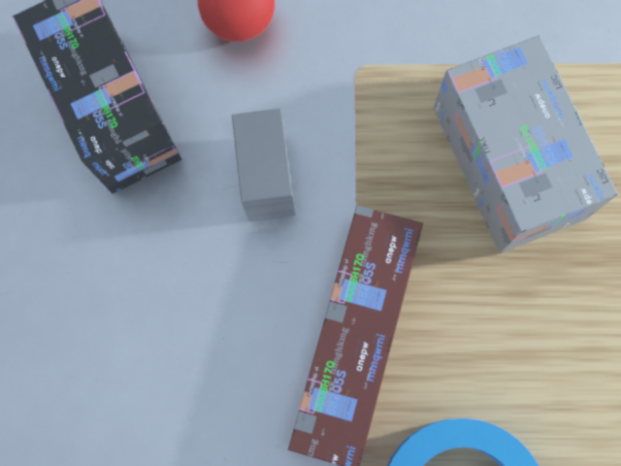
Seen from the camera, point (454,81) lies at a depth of 0.59 m.
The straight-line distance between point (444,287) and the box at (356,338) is 0.09 m.
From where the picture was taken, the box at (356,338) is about 0.59 m away.
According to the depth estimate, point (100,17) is 0.59 m from the camera.
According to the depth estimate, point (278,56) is 0.68 m from the camera.
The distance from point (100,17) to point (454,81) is 0.25 m.
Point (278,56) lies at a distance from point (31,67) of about 0.20 m.
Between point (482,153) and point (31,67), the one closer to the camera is point (482,153).
